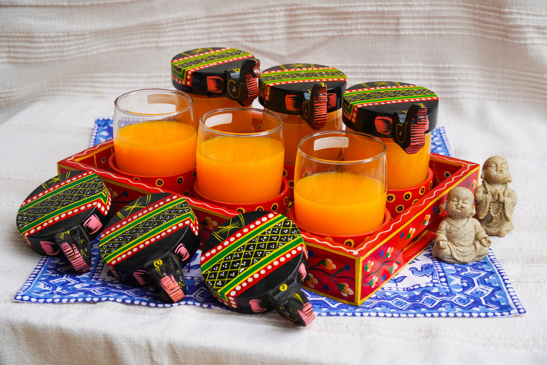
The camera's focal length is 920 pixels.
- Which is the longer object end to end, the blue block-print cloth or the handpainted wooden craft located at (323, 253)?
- The blue block-print cloth, by longest dimension.
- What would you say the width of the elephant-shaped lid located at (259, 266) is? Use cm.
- 8.9 centimetres wide.
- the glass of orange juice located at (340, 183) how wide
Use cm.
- roughly 8.0 centimetres
